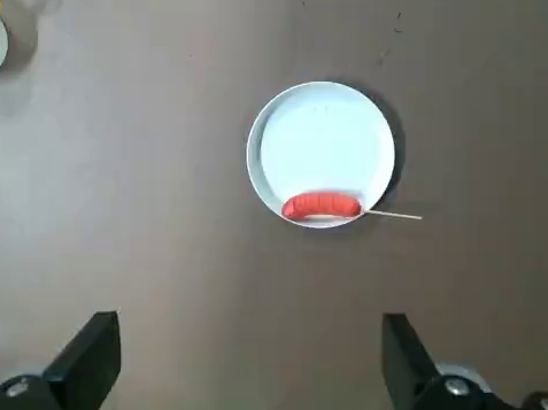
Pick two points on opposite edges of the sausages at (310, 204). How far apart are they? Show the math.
Physical size ≈ 9.5 cm
Edges: (283, 205), (359, 203)
Size in the image = √((359 - 283)² + (205 - 203)²) = 76 px
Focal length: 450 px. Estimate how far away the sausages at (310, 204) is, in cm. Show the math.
Distance = focal length · physical size / size in the image = 450 · 9.5 / 76 = 56.2 cm
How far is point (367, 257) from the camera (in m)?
0.587
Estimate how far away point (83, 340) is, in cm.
11.9
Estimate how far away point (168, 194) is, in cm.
59.1
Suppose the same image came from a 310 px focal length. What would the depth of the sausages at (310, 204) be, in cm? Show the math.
Distance = focal length · physical size / size in the image = 310 · 9.5 / 76 = 38.8 cm
